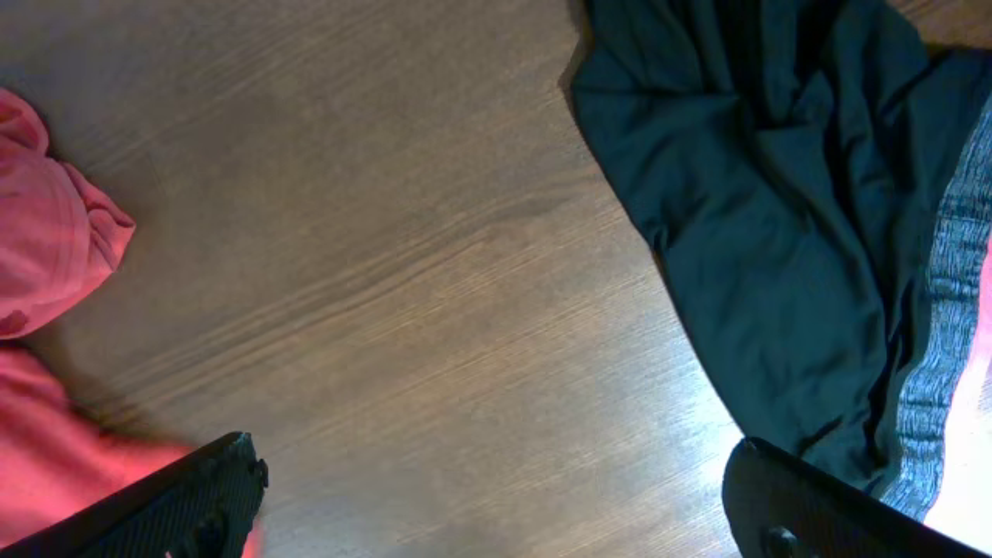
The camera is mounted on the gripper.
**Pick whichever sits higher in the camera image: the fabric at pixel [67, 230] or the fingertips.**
the fabric at pixel [67, 230]

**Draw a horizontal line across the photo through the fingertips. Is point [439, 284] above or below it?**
above

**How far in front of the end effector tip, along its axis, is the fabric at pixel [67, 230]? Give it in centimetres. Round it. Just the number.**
25

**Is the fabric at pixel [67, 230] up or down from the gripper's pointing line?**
down

